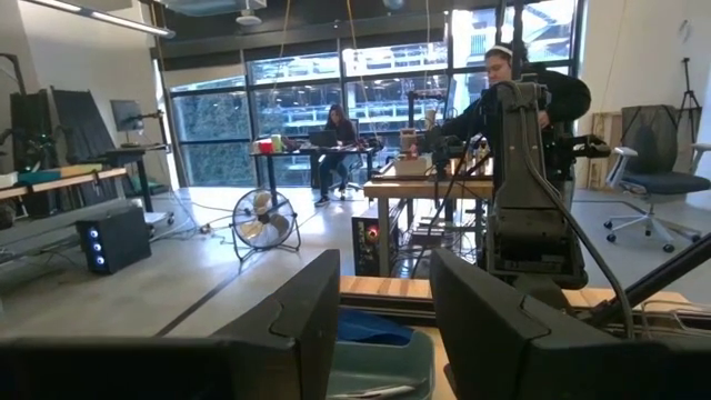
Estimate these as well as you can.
Of the point at column 201, row 251 and the point at column 494, row 88, the one farther from the camera is the point at column 201, row 251.
The depth of the point at column 402, row 281 is 0.84 m.
Checking the point at column 377, row 63 against the point at column 109, row 192, the one with less depth is the point at column 109, row 192.
Measured in 3D, the distance from the point at column 377, row 63 to the point at column 494, row 88 is 4.12 m.
Seen from the camera, the point at column 347, row 92 lies at a depth of 4.49 m.
Along the camera's viewing axis, the point at column 231, row 150 is 5.06 m out.
